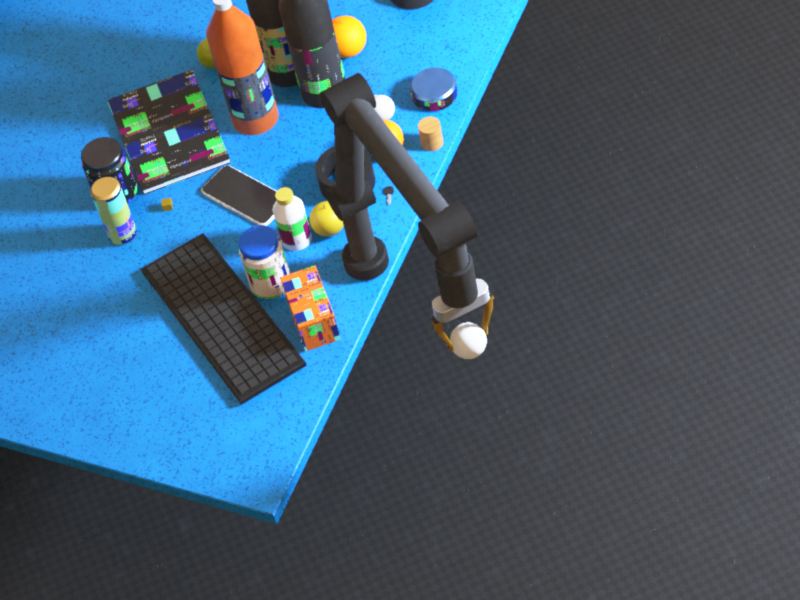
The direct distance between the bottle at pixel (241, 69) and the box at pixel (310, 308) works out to 0.49 m.
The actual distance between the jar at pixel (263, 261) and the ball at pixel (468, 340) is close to 0.48 m.
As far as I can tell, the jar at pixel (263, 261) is 3.48 m from the camera.
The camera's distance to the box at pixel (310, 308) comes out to 3.45 m.
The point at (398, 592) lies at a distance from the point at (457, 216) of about 1.23 m.
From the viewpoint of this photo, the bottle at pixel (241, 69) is 3.66 m away.
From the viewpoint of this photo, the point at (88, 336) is 3.57 m away.
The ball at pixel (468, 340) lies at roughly 3.16 m from the camera.
